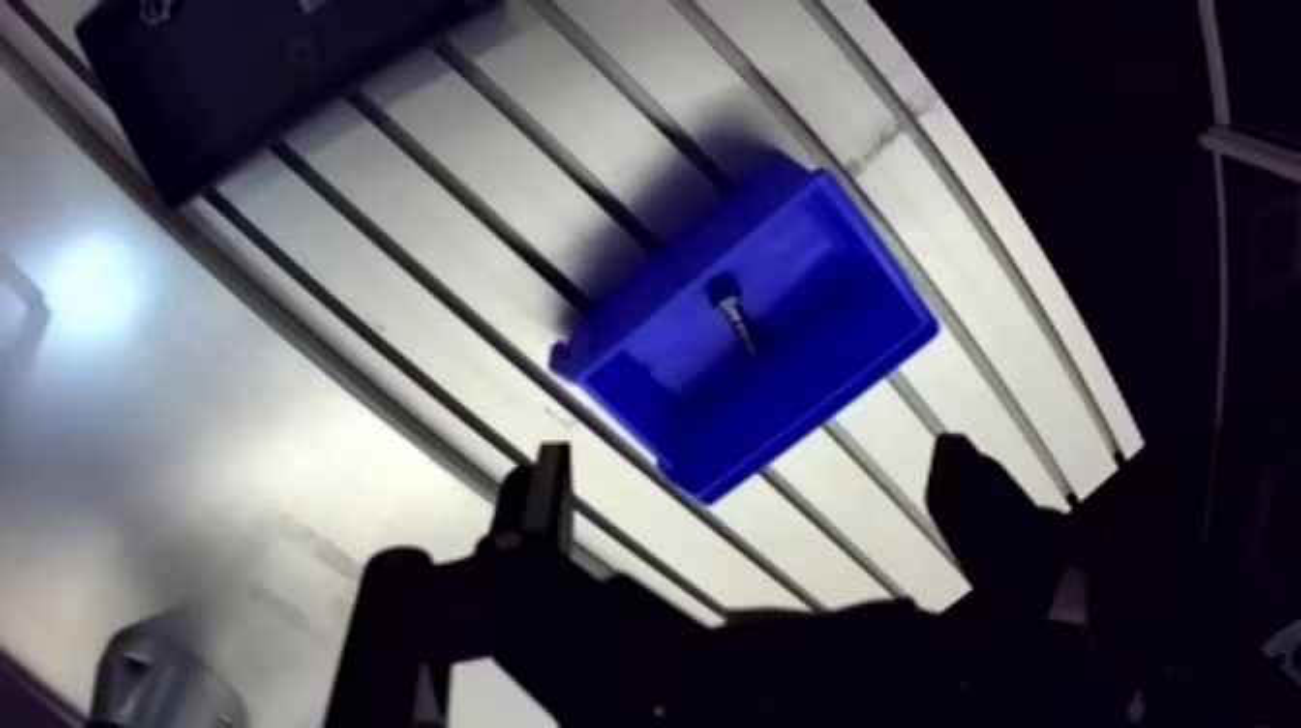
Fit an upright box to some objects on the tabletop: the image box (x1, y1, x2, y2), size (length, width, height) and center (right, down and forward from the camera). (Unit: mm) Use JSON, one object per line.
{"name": "blue plastic bin", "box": [552, 161, 937, 503], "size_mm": [169, 108, 74], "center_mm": [47, -20, 375]}

